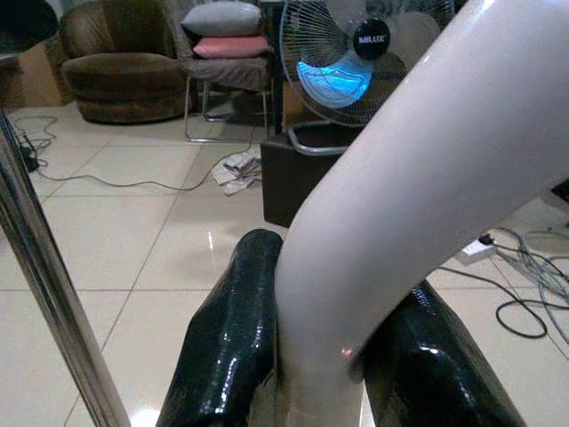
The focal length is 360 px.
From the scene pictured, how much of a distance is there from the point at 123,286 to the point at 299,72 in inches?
29.02

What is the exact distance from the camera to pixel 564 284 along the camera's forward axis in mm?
930

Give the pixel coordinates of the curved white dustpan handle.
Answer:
[400, 204]

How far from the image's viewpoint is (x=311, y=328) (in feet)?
0.207

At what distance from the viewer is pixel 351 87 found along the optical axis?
926mm

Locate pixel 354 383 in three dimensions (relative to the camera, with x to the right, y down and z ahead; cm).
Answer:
(1.5, 3.6, 7.5)

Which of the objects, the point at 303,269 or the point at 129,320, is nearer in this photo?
the point at 303,269

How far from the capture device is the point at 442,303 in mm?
66

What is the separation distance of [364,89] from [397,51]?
121 millimetres

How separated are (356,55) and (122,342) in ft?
2.905

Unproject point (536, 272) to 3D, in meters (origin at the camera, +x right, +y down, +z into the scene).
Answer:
(0.679, 0.170, 0.966)

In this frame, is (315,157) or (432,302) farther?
(315,157)

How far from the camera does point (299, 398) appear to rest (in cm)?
7.3

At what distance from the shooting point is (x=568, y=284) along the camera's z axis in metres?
0.930

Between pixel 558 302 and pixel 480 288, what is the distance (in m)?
0.176

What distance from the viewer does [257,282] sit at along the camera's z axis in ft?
0.207

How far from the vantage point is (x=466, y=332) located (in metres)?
0.062
